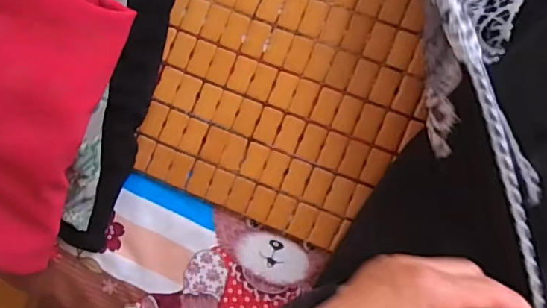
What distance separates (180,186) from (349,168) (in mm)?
155

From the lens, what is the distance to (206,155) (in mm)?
482

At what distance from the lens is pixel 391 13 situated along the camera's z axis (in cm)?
47.0

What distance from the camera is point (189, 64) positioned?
468 millimetres

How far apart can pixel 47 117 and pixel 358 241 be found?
0.965 ft

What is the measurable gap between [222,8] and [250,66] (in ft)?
0.19

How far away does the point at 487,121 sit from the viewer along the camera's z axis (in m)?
0.36

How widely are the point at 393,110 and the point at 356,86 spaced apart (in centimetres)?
3.8

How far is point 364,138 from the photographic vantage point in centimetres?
48.6

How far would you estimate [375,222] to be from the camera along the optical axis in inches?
19.40

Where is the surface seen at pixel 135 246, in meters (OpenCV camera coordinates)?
(-0.139, 0.091, 0.510)

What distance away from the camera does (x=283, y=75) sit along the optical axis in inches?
18.66

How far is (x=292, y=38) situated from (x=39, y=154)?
0.801 feet

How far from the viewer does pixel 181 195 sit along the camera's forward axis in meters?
0.49

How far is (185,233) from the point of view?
50.6cm

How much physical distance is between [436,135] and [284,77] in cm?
13.4

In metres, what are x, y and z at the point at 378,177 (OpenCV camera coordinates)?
(0.088, 0.018, 0.489)

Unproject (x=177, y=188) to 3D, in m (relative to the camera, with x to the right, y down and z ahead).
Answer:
(-0.093, 0.032, 0.491)
